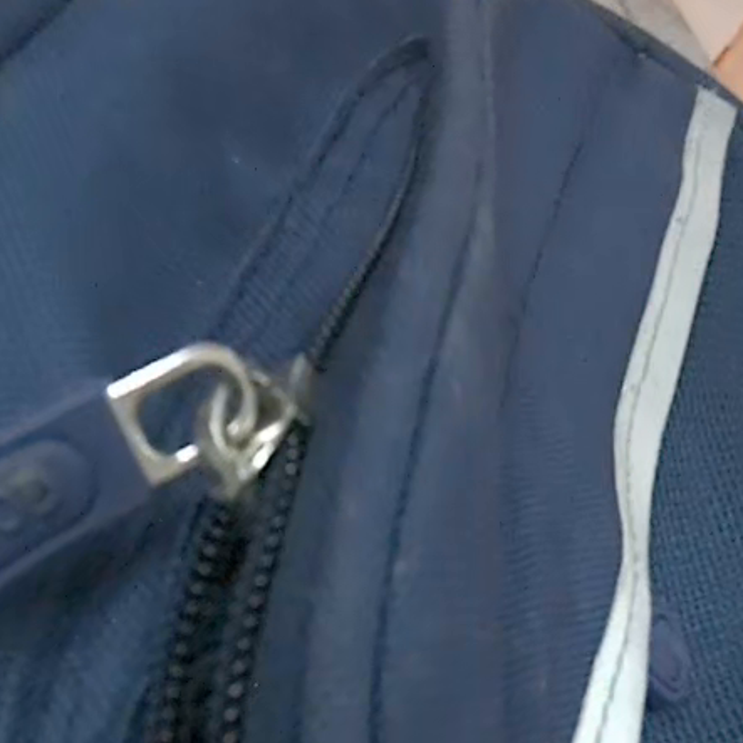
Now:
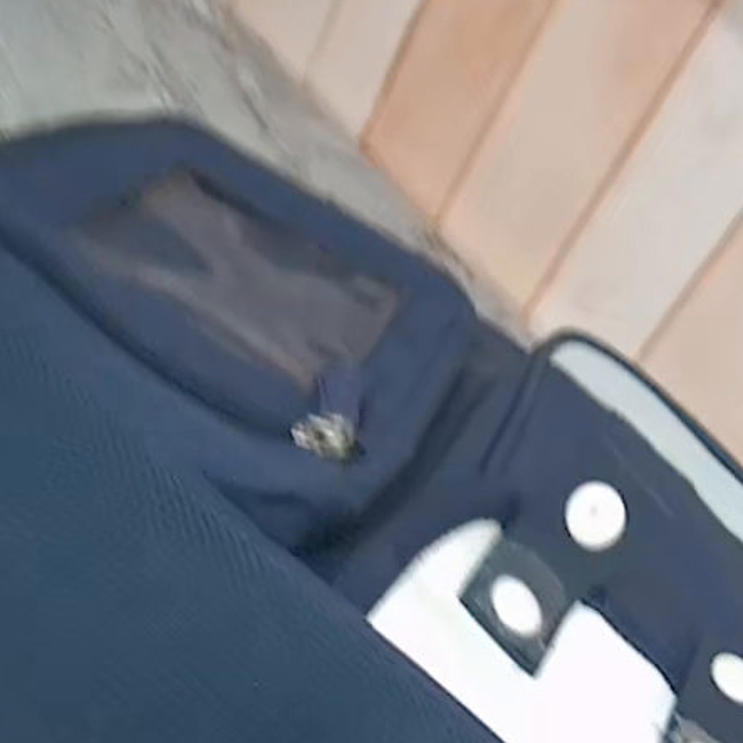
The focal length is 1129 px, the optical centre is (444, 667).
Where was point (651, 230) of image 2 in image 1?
out of view
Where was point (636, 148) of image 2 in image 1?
out of view
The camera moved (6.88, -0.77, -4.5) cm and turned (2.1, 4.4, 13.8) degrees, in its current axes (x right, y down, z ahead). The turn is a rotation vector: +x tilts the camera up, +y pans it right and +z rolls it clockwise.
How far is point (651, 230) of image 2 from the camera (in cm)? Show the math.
Same point in image 1: out of view, so can't triangulate
Depth ≈ 54.9 cm
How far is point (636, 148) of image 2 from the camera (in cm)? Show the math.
Same point in image 1: out of view, so can't triangulate
Depth ≈ 54.1 cm
